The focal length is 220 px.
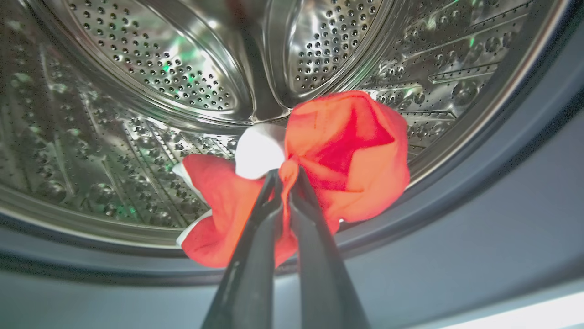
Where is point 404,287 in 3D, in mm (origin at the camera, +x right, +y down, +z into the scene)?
(78, 89, 154)

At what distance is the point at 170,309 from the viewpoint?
0.17 metres

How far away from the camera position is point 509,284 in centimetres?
10.9

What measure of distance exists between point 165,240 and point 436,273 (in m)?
0.22

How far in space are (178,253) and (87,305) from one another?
70 mm

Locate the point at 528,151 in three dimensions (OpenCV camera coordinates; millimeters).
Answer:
(125, -4, 113)

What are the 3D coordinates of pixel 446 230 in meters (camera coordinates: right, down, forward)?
(0.104, 0.048, 0.148)

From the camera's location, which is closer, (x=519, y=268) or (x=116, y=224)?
(x=519, y=268)

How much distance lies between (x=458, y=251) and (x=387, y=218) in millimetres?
56

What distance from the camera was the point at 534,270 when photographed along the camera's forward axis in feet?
0.33

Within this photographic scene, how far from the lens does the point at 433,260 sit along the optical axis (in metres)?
0.15

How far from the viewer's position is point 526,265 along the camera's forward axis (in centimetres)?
10.4

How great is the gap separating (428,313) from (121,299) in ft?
0.68

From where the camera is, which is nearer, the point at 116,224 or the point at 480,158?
the point at 480,158

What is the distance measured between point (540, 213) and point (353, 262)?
0.12m

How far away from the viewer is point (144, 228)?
201mm

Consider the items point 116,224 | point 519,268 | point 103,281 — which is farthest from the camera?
point 116,224

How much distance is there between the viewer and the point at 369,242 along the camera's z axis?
188 millimetres

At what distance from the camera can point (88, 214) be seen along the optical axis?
0.573 feet

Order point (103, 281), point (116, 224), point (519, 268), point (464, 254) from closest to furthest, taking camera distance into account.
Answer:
point (519, 268), point (464, 254), point (103, 281), point (116, 224)

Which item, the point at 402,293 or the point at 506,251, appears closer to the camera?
the point at 506,251

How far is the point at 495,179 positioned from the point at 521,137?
0.087 feet

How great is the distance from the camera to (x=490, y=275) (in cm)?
11.9
